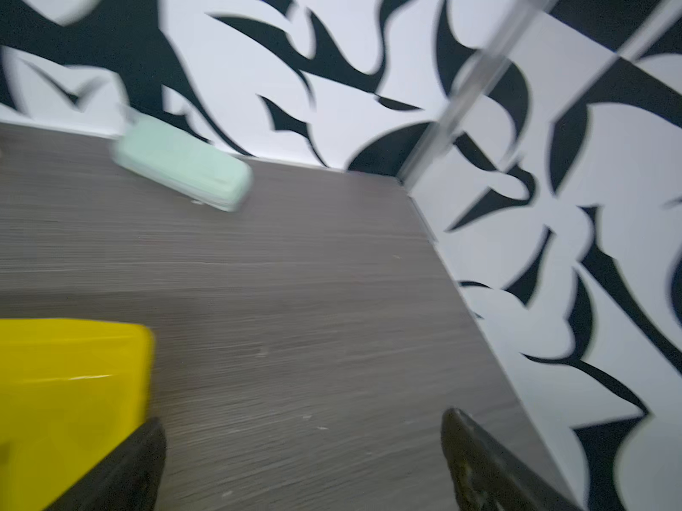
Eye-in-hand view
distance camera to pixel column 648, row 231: 34.6 centimetres
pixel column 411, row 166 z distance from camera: 61.4 centimetres
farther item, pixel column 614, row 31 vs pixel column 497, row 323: pixel column 497, row 323
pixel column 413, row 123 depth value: 54.8 centimetres
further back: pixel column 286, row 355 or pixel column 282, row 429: pixel column 286, row 355
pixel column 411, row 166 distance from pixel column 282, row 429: 51.9 centimetres
